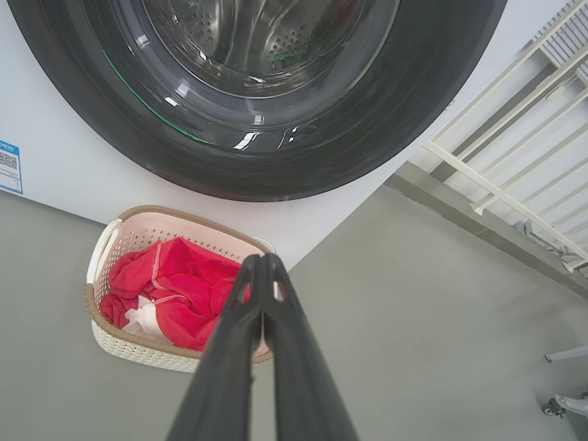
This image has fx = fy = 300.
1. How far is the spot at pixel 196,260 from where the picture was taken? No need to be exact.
44cm
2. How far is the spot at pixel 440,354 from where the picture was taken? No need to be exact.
86cm
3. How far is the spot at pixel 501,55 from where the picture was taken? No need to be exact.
36cm
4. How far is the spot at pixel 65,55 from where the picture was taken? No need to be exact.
28cm
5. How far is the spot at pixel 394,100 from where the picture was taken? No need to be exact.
35cm
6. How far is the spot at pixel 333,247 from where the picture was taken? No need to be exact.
90cm
